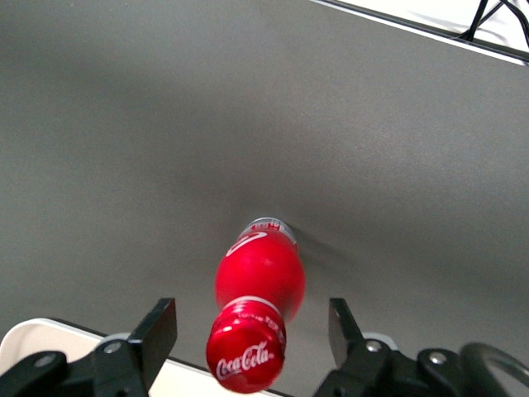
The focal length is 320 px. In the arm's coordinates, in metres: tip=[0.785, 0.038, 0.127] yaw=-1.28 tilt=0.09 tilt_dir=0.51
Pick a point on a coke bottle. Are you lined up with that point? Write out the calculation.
Coke bottle: at (258, 310)
Where the gripper would land: (248, 308)
Error right in the picture ≈ 0.007 m
Error up in the picture ≈ 0.014 m
Picture right, in the arm's axes = (cos(yaw), sin(yaw)) = (cos(-1.28), sin(-1.28)) = (0.287, -0.958)
Picture up, in the arm's axes = (-sin(yaw), cos(yaw)) = (0.958, 0.287)
Move = error right * picture right + error up * picture up = 0.007 * (0.287, -0.958) + 0.014 * (0.958, 0.287) = (0.015, -0.003) m
New position = tip + move = (0.785, 0.038) + (0.015, -0.003) = (0.800, 0.035) m
Length of the move = sqrt(0.015^2 + (-0.003)^2) = 0.015 m
Lined up (within 0.02 m)? 0.015 < 0.02, so yes
